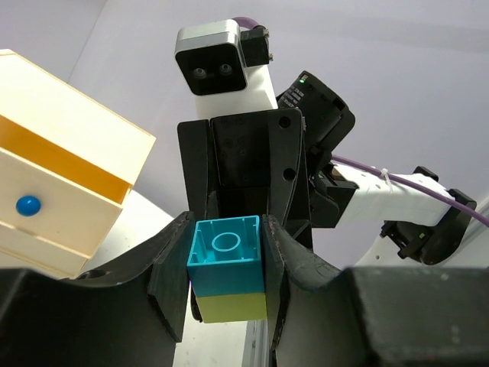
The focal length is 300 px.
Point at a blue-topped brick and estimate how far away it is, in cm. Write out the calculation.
Location: (225, 259)
Edges: (221, 218), (226, 293)
Size in pixels = √((226 - 221)² + (293 - 218)²) = 75 px
Actual size ≈ 3.3 cm
Depth = focal length · actual size / size in pixels = 300 · 3.3 / 75 = 13.2 cm
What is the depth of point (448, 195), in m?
0.40
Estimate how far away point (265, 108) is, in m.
0.21
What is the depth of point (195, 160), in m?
0.20
